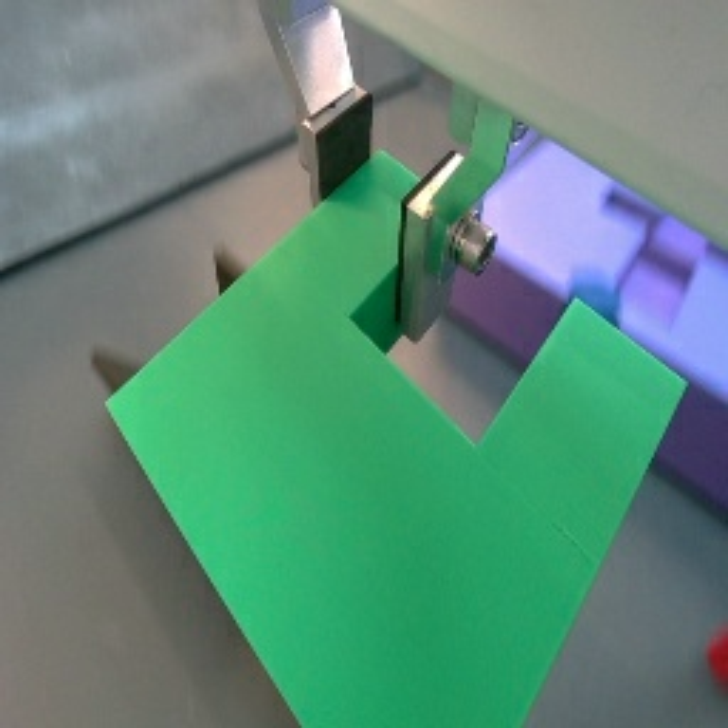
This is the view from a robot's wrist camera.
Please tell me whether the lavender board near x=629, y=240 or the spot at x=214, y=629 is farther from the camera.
lavender board near x=629, y=240
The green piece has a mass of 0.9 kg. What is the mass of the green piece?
0.9 kg
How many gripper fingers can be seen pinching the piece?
Two gripper fingers can be seen.
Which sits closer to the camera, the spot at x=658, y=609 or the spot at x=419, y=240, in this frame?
spot at x=419, y=240
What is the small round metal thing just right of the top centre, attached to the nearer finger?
It is a metal screw or bolt head.
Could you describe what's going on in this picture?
A metal gripper is holding a flat-faced, bright green piece with a notch cut into it, above a grey surface. Behind it on the right is a blurry purple object with recessed shapes, and a bit of something red shows at the right edge. A grey metallic-looking panel fills the upper left.
